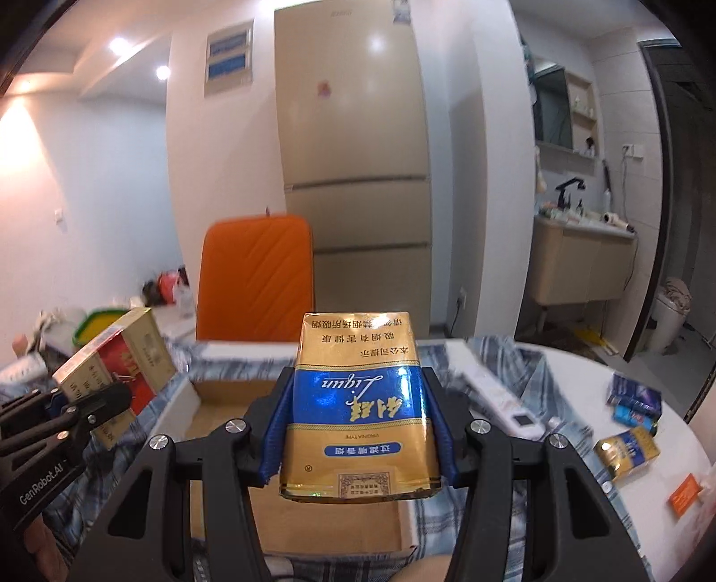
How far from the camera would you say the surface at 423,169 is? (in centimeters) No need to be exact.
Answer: Roughly 84 centimeters.
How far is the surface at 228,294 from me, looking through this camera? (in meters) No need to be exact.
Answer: The surface at 228,294 sits about 0.61 meters away.
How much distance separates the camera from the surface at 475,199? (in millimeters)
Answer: The depth is 1052 millimeters.
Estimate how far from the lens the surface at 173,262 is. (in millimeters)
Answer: 2741 millimeters.
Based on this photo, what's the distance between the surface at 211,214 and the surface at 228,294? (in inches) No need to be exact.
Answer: I get 42 inches.
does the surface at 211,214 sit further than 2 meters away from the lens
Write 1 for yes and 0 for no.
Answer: 0
